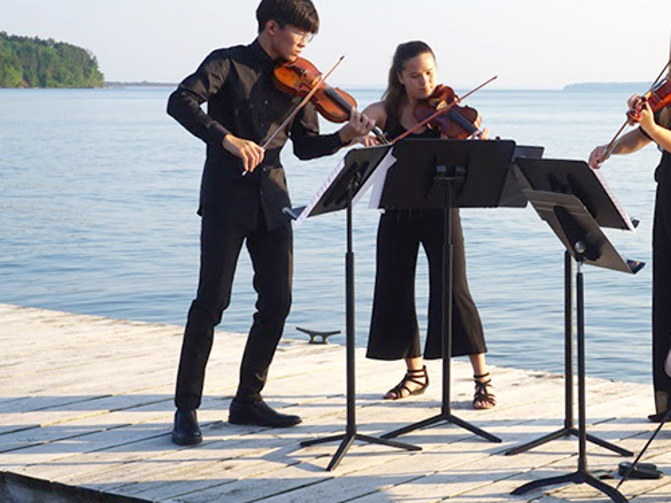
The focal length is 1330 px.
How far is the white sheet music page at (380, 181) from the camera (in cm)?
400.4
